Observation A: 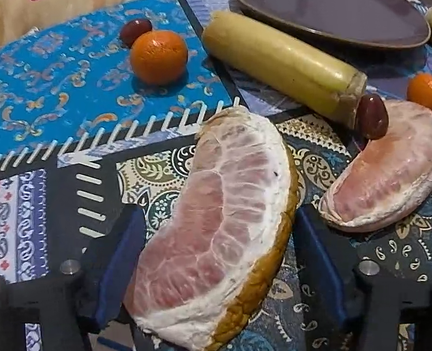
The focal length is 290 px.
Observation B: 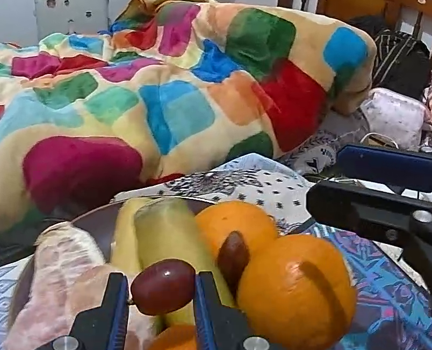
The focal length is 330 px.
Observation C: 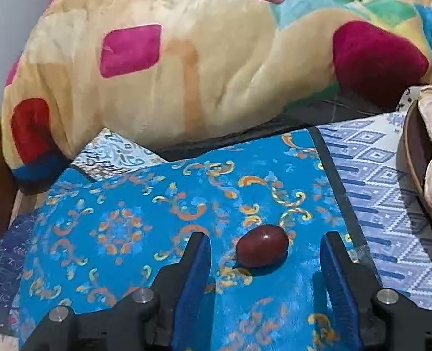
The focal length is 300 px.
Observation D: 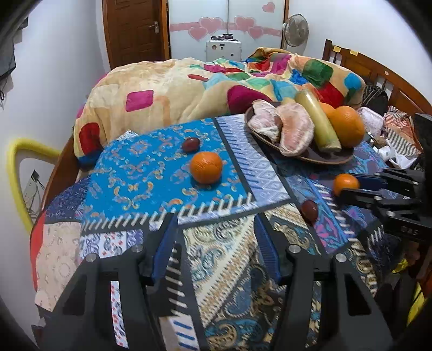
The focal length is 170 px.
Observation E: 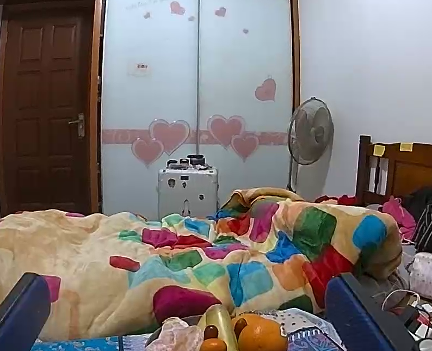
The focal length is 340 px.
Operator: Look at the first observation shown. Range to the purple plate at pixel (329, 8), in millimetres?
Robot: 228
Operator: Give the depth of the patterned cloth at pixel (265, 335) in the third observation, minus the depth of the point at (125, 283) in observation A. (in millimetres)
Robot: 27
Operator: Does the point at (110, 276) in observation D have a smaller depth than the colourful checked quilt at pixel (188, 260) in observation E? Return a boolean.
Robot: true
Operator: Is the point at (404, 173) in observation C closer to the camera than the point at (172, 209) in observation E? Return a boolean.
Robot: true
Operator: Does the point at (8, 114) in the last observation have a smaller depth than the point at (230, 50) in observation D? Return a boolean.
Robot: false
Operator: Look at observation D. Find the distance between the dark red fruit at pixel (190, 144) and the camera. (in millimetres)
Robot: 220
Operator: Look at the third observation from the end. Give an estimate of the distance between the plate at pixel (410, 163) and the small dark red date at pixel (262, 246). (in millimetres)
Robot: 94
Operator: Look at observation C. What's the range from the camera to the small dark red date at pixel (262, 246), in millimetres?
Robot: 134
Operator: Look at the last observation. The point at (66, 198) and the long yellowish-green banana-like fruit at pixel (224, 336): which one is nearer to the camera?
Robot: long yellowish-green banana-like fruit at pixel (224, 336)
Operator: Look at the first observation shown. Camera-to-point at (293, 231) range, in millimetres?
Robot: 120
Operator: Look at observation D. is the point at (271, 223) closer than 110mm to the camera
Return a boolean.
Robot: false
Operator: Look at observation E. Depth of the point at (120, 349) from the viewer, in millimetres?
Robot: 449
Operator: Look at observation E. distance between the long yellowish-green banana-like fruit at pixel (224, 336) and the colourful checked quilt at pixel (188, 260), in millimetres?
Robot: 500
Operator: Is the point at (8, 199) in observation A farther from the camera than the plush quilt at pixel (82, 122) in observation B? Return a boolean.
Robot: false
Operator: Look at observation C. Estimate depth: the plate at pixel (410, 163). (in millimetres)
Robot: 137
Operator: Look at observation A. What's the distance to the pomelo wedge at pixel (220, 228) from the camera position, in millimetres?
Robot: 105
